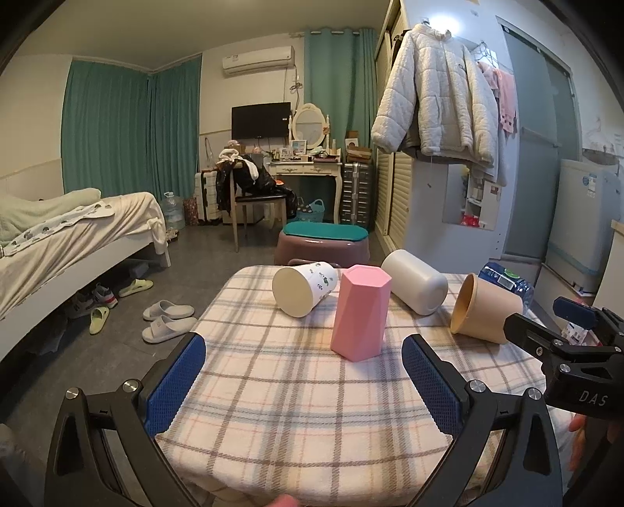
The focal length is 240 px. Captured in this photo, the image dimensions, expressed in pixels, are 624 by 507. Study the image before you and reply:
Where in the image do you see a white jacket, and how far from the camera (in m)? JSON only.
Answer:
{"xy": [437, 101], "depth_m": 0.741}

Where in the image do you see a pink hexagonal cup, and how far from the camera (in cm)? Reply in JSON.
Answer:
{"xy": [360, 312], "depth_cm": 23.5}

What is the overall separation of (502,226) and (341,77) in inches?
91.48

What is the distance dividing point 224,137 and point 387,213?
7.257 ft

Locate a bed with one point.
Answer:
(58, 242)

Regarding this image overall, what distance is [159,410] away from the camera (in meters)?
0.060

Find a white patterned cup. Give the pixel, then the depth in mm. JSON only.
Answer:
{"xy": [303, 288], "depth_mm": 311}

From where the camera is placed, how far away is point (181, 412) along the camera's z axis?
0.594 ft

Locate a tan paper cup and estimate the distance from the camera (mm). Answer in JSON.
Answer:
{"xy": [486, 309], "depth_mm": 231}

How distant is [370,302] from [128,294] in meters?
1.606

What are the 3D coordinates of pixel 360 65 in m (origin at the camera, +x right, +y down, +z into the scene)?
(0.671, -2.357, 2.003)

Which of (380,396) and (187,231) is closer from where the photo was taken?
(380,396)

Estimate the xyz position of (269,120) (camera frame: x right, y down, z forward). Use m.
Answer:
(-0.398, -1.720, 2.428)

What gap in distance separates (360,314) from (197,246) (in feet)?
7.017

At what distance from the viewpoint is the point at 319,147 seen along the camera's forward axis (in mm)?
2347

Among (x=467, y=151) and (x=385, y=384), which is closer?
(x=385, y=384)

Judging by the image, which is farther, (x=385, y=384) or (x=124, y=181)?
(x=124, y=181)

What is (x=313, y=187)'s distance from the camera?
8.310 ft

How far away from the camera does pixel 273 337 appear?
0.295 m

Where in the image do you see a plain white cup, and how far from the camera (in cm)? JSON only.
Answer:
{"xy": [415, 280], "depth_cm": 31.7}

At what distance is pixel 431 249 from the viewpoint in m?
1.227

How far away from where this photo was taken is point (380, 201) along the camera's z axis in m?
2.225

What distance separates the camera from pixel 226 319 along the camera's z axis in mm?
323
